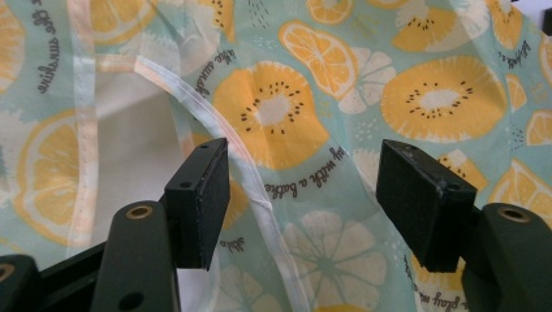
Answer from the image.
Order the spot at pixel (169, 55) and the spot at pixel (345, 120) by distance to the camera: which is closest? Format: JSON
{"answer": "spot at pixel (169, 55)"}
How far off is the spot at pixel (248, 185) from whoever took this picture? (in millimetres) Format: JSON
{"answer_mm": 115}
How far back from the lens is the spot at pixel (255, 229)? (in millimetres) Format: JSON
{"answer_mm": 121}
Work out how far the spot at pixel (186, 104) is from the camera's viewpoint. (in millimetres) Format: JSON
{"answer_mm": 117}
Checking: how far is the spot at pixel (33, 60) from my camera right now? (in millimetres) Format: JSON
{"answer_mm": 106}
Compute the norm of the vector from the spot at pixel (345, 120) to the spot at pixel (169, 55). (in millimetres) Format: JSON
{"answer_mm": 90}
